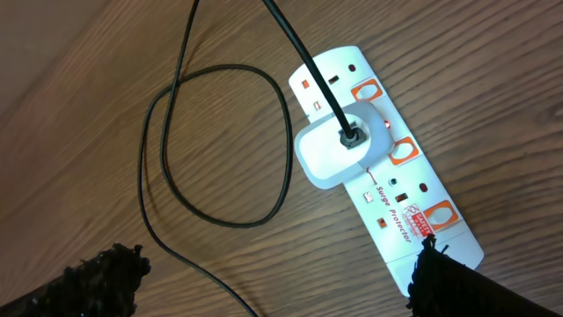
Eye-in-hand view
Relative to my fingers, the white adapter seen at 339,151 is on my right.
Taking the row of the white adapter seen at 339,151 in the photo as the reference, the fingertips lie below it.
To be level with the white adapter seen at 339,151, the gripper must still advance 11.5 centimeters.
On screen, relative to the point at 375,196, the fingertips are lower.
